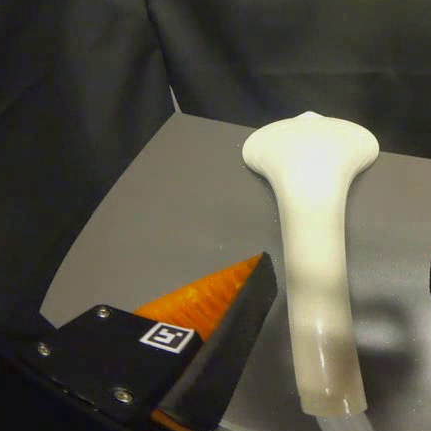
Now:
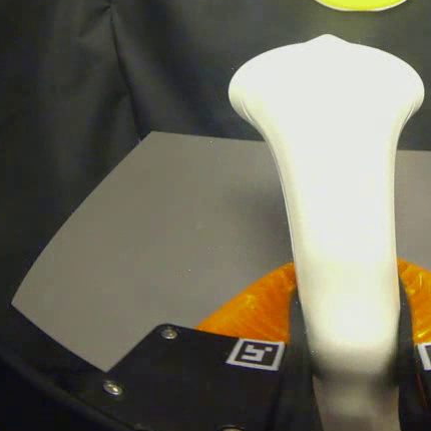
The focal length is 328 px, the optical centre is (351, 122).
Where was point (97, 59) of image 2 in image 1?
[126, 15]
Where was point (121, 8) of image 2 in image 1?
out of view
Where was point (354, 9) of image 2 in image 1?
out of view
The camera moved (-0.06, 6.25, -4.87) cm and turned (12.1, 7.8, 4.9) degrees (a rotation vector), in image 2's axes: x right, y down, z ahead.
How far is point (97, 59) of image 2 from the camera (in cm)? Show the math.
Match in image 1: (126, 15)
Lens distortion: too large to triangulate
Depth by eye ≈ 56.4 cm
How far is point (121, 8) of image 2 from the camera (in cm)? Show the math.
Match in image 1: out of view, so can't triangulate
Depth by eye ≈ 58.1 cm
